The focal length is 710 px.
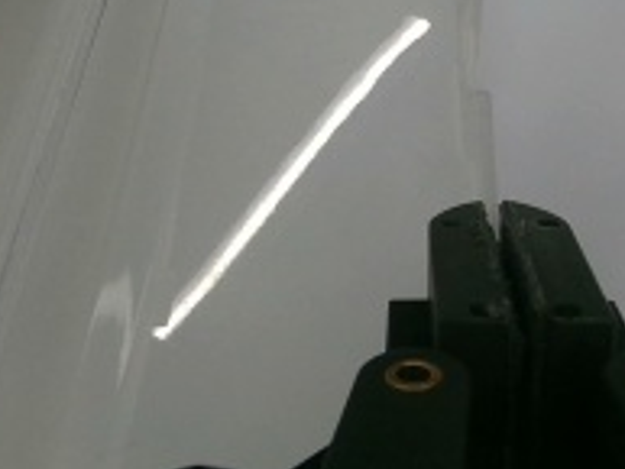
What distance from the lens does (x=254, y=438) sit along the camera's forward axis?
174 mm

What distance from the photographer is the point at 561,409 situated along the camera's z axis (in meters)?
0.075

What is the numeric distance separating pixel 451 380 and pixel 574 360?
0.016 metres

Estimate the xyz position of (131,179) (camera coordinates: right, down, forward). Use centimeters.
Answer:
(-5.2, -1.6, 21.6)

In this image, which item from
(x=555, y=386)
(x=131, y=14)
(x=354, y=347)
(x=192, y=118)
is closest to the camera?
(x=555, y=386)

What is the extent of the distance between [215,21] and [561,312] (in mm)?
188

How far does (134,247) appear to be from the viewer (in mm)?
206

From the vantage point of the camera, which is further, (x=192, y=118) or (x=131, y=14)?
(x=131, y=14)

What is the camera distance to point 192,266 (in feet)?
0.652

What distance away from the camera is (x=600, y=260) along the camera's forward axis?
0.544ft

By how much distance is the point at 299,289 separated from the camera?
7.38 inches

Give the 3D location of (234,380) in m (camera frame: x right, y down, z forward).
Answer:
(-0.018, 0.036, 0.182)

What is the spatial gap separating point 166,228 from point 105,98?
53mm

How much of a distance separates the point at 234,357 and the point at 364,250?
0.043 m

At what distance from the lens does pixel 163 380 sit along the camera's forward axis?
18.7cm

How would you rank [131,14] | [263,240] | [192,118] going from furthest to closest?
1. [131,14]
2. [192,118]
3. [263,240]

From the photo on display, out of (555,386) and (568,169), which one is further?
(568,169)

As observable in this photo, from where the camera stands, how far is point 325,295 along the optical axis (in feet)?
0.605

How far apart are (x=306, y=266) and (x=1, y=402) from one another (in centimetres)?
8.4

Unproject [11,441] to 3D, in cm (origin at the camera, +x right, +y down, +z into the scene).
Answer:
(-7.3, 5.1, 19.0)

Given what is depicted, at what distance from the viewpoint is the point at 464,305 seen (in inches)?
3.11

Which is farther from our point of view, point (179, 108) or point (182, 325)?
point (179, 108)

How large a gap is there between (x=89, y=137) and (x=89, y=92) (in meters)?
0.017
